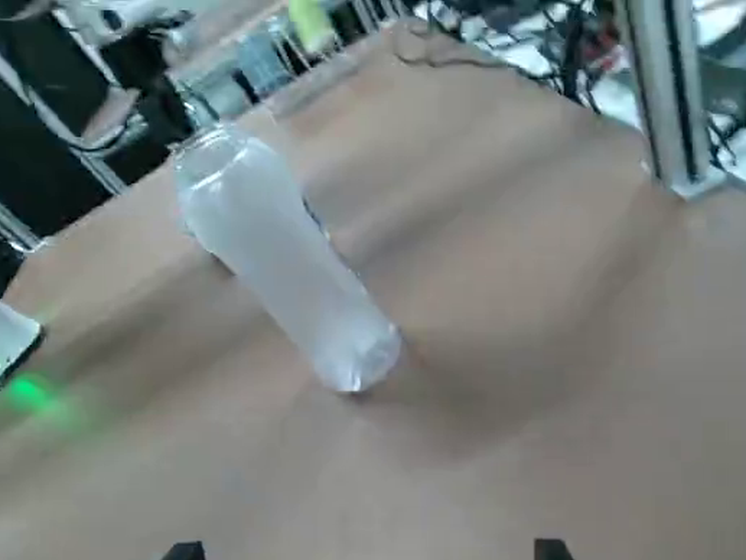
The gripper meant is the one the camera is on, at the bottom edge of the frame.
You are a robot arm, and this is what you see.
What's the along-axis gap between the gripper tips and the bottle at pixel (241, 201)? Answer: About 0.247 m along the axis.
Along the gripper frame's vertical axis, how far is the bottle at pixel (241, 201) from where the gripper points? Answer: Go 0.128 m up.
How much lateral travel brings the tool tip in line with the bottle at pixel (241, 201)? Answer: Something like 0.106 m left.
